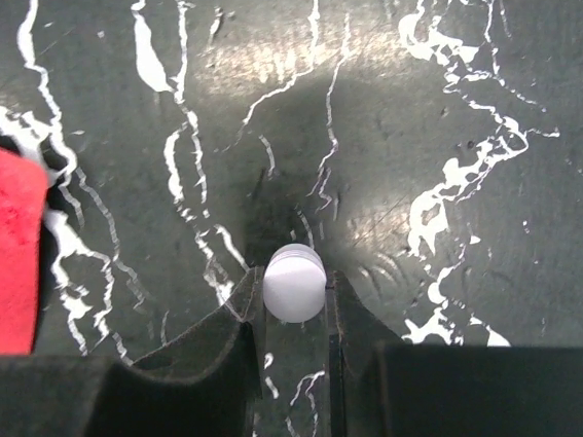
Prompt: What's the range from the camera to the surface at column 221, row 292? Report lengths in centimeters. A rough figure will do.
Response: 19

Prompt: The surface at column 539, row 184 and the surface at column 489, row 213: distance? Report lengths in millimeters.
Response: 23

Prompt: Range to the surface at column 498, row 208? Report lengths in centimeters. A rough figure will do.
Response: 18

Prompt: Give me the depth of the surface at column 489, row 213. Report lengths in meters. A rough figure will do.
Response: 0.18

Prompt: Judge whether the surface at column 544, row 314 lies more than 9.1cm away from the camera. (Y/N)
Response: Y

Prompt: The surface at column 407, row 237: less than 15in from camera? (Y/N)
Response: Y

